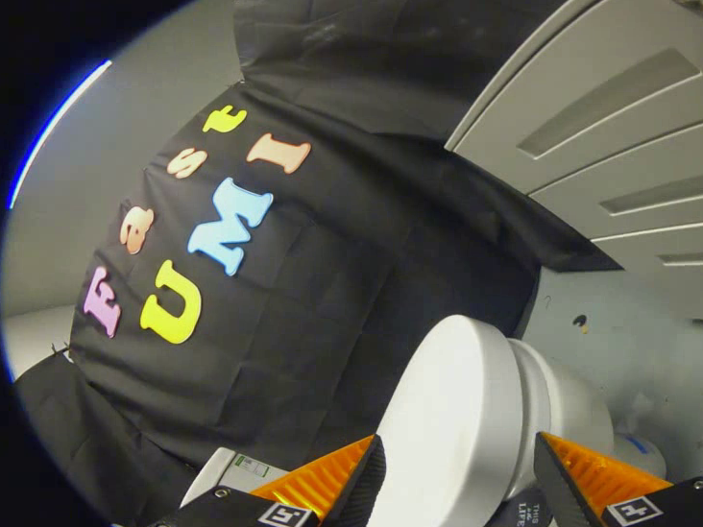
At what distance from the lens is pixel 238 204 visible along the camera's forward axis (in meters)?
1.270

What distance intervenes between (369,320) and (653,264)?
89.6cm

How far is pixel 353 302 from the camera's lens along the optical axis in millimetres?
1093

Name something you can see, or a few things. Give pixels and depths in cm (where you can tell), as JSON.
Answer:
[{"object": "grey panelled door", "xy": [686, 161], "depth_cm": 12.7}, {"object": "toilet bowl", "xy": [573, 407], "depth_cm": 17.7}, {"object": "toilet lid", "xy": [444, 448]}]

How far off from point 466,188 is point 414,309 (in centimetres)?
53.5

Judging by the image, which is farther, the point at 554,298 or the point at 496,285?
the point at 496,285

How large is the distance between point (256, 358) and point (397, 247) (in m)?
0.692

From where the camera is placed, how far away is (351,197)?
1206mm

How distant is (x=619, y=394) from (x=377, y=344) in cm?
77.8

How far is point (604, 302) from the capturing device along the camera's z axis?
1.823ft

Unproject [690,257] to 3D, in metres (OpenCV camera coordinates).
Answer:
(0.377, -0.030, 0.202)

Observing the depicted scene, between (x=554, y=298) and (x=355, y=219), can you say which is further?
(x=355, y=219)

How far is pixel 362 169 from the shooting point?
1.228 metres

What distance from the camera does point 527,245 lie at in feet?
3.371

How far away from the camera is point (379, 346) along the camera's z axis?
3.403 ft

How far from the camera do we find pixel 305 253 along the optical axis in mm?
1166

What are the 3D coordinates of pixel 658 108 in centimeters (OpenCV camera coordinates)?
(18.7, -14.4, 11.3)

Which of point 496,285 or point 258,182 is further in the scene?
point 258,182
